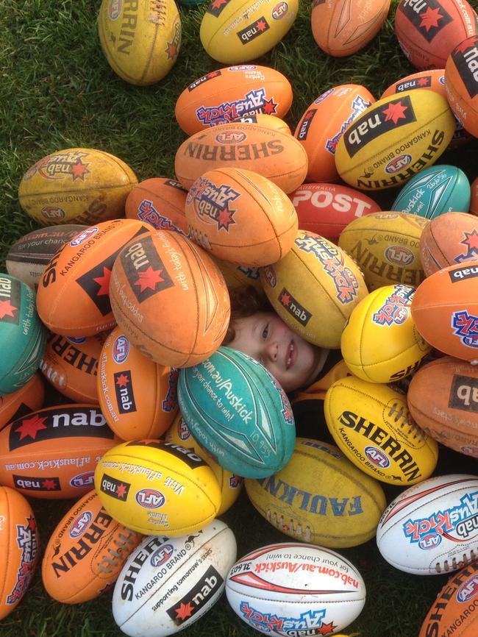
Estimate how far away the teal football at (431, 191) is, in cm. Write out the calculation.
Edges: (391, 206), (470, 192)
True size ≈ 37.0 cm
Apparent size = √((470 − 391)² + (206 − 192)²) = 80 px
Focal length ≈ 580 px
Distance = focal length × true size ÷ apparent size = 580 × 37.0 ÷ 80 = 268.2 cm
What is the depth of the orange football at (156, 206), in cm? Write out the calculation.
Edges: (124, 206), (185, 206)
True size ≈ 30.3 cm
Apparent size = 185 − 124 = 61 px
Distance = focal length × true size ÷ apparent size = 580 × 30.3 ÷ 61 = 288.1 cm
